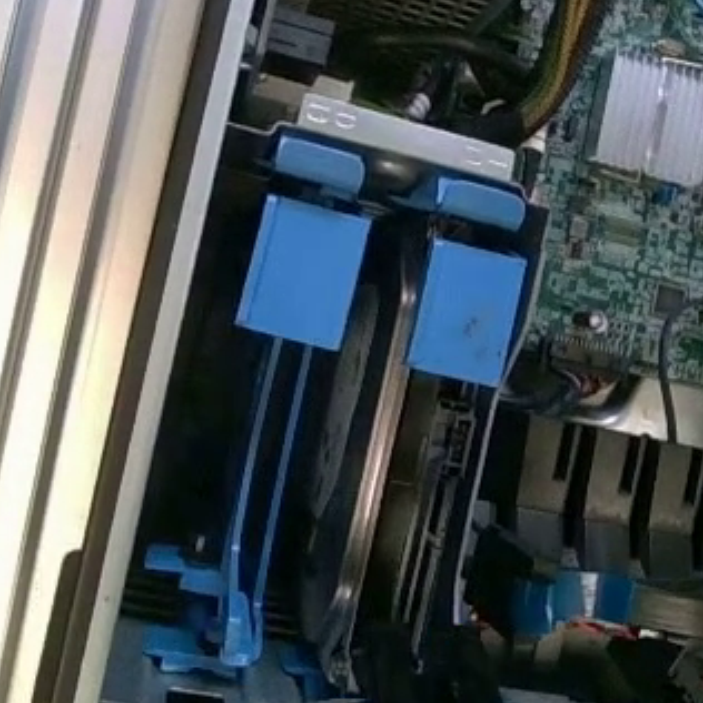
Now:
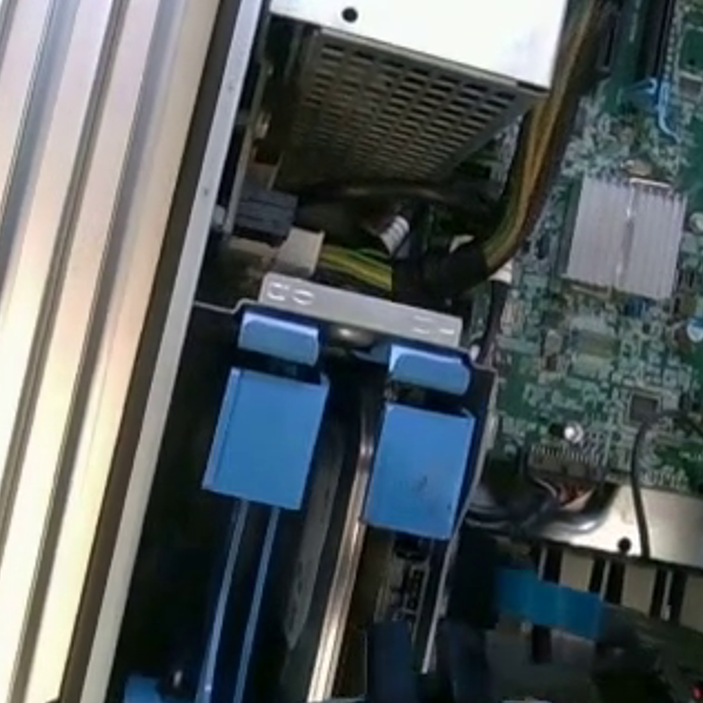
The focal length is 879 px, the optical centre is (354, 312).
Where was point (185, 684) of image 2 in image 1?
[209, 550]
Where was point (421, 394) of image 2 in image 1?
[470, 231]
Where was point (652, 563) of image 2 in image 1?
[686, 447]
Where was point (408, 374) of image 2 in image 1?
[458, 205]
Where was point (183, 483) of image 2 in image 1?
[211, 329]
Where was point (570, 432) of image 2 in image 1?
[595, 321]
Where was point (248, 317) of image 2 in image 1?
[285, 139]
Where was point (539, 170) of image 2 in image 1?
[581, 24]
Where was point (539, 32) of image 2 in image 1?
out of view
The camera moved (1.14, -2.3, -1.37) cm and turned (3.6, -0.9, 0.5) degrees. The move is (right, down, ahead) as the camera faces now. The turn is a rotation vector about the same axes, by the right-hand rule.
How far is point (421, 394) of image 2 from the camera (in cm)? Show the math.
Match in image 1: (470, 231)
Lens distortion: small
Without the rotation = (470, 231) rotated by (-3.6, 0.9, -0.5) degrees = (483, 285)
Shift in y = 285 − 394 = -109 px
Pixels from centre = 285 − 312 = -27 px
Depth = (focal length × move down − pixels from centre × move ahead) / shift = (879 × (-2.3) − (-27) × (-1.37)) / (-109) = (-2021.7 − 36.99) / (-109) = -2058.69 / (-109) = 18.9 cm
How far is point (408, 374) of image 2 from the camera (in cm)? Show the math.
Match in image 1: (458, 205)
Lens distortion: small
Without the rotation = (458, 205) rotated by (-3.6, 0.9, -0.5) degrees = (471, 260)
Shift in y = 260 − 374 = -114 px
Pixels from centre = 260 − 312 = -52 px
Depth = (focal length × move down − pixels from centre × move ahead) / shift = (879 × (-2.3) − (-52) × (-1.37)) / (-114) = (-2021.7 − 71.24) / (-114) = -2092.94 / (-114) = 18.4 cm
